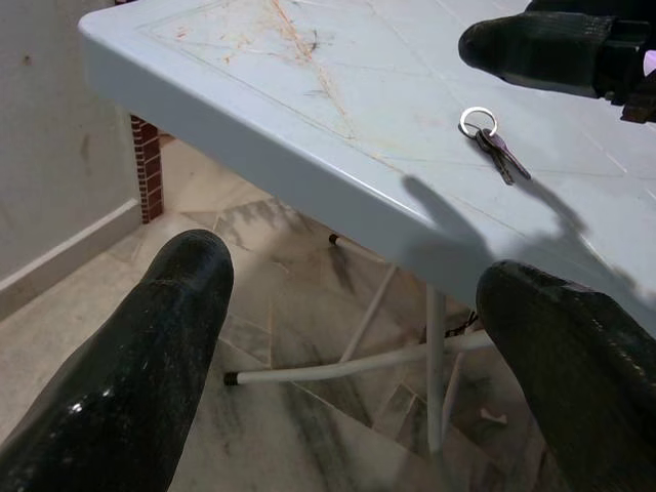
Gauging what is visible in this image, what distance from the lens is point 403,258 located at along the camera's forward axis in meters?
0.244

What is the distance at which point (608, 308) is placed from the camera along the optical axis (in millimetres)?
73

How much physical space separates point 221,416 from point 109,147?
1.987 feet

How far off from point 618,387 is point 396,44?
372 millimetres

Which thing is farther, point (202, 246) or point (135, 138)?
point (135, 138)

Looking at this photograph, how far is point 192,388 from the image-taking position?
0.077 metres

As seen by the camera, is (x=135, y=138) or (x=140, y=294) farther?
(x=135, y=138)

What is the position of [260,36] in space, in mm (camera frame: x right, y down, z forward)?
(-54, -159, 319)

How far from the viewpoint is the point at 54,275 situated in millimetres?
908

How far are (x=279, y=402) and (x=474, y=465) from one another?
1.433 ft

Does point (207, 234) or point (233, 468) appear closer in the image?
point (207, 234)

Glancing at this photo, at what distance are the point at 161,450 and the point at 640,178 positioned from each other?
14.20 inches

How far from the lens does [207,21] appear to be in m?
0.314

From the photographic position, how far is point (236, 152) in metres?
0.258

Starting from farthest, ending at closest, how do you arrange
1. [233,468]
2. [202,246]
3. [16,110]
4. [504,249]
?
1. [233,468]
2. [16,110]
3. [504,249]
4. [202,246]

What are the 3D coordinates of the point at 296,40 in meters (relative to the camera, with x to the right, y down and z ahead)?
(-0.027, -0.161, 0.329)

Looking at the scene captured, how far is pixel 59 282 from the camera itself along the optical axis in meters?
0.926

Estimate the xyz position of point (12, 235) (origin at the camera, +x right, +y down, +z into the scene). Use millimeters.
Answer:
(-609, -15, 791)

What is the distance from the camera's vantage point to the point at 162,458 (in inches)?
2.60

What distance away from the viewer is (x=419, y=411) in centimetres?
92.3

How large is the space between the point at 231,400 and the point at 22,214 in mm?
542

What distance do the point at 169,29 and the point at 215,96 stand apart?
0.084m

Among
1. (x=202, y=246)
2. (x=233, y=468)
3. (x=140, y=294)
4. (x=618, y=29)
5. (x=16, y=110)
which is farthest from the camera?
(x=233, y=468)
